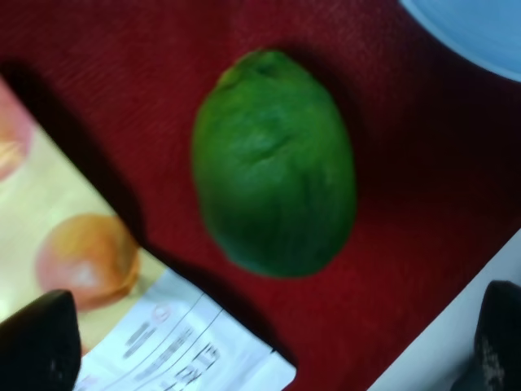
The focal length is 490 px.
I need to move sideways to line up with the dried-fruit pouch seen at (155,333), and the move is 5 cm left.
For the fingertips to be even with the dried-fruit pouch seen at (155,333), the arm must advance 7 cm.
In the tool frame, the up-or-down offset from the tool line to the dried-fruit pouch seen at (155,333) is 6 cm down.
